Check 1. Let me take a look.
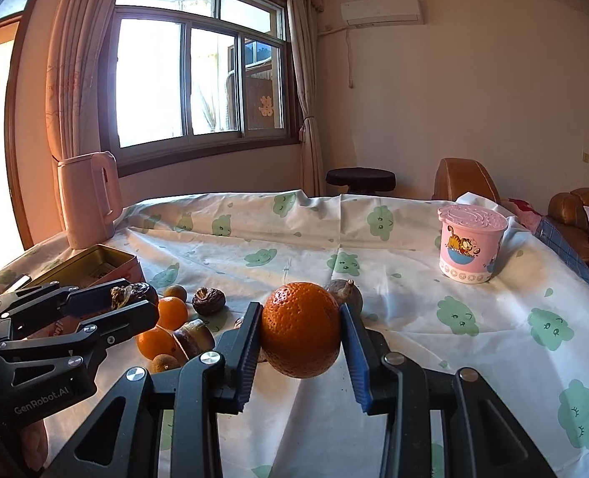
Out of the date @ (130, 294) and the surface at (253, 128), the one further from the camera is the surface at (253, 128).
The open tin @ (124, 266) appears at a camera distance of 27.6 centimetres.
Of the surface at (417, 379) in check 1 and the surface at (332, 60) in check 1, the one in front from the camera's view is the surface at (417, 379) in check 1.
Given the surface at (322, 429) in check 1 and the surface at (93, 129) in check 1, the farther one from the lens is the surface at (93, 129) in check 1.
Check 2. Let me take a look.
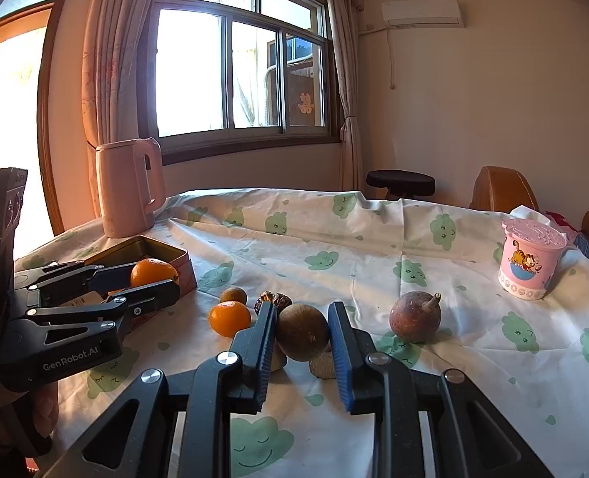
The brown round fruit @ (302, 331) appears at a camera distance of 10.6 centimetres.
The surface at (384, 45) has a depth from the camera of 190.3 centimetres.
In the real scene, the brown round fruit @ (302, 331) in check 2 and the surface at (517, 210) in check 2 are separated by 50.5 centimetres, point to point.
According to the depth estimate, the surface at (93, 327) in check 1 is 9.7 centimetres from the camera.
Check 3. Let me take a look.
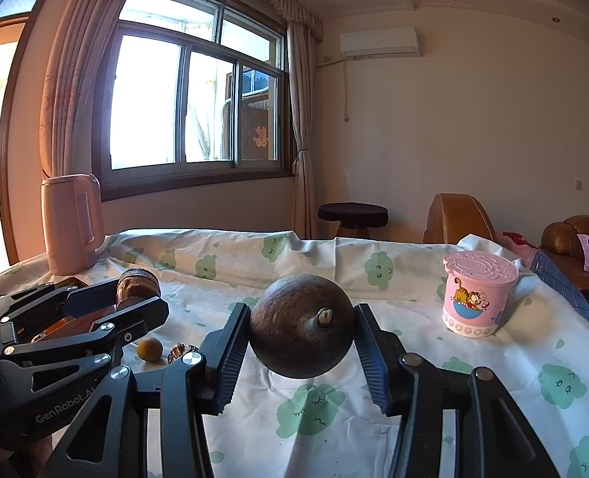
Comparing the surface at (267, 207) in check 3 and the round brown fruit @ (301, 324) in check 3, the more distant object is the surface at (267, 207) in check 3.
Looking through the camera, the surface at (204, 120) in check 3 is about 161.5 centimetres away.
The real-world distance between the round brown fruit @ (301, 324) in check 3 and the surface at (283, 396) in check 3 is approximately 14.0 centimetres.
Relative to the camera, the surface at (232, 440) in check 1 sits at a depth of 12.9 centimetres.
